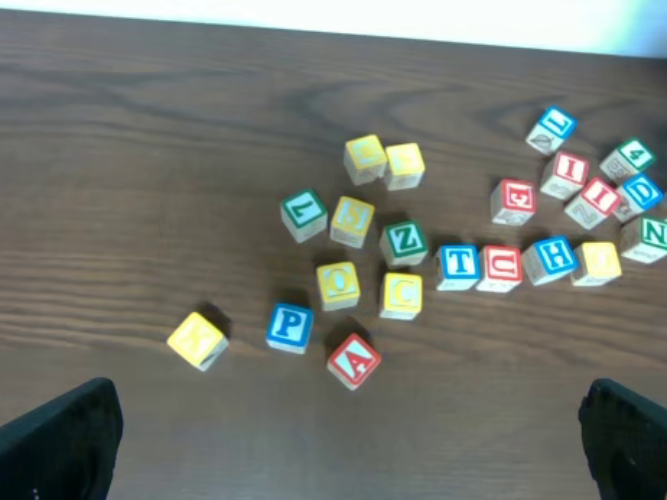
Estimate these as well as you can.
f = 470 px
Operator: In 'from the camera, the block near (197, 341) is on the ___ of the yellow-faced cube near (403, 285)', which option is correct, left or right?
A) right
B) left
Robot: B) left
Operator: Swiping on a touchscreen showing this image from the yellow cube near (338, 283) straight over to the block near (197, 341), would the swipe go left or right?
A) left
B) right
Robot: A) left
